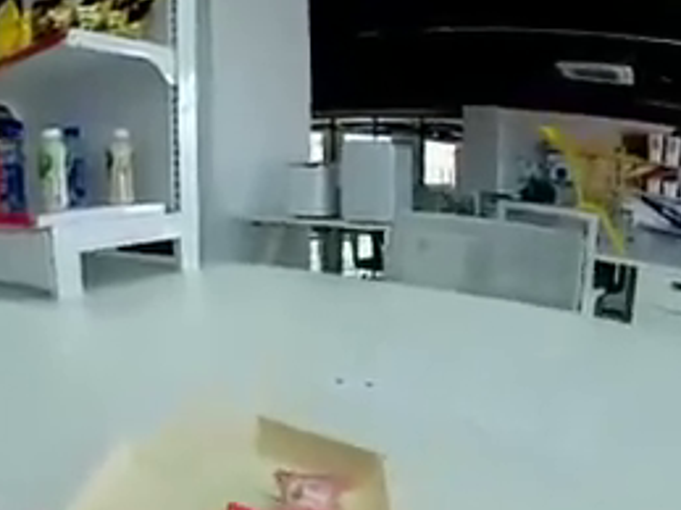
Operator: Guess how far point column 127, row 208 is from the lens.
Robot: approximately 109.6 cm
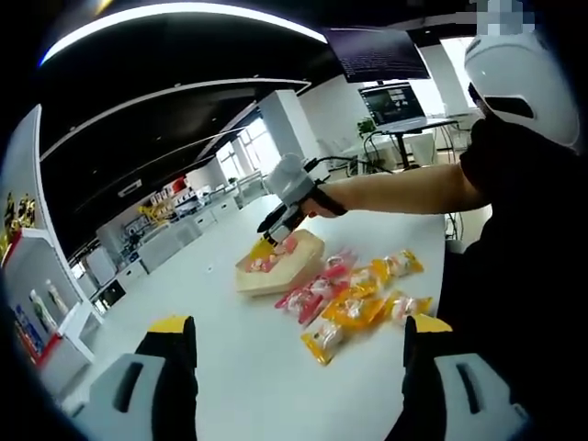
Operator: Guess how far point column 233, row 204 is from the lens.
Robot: approximately 257.9 cm
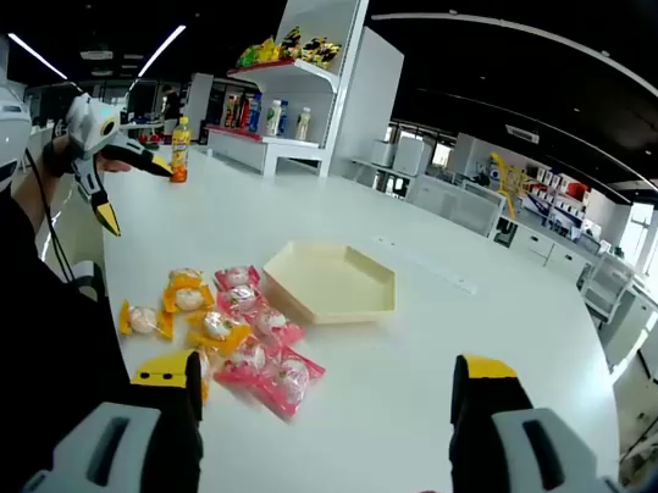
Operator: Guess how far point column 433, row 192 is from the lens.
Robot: approximately 115.5 cm
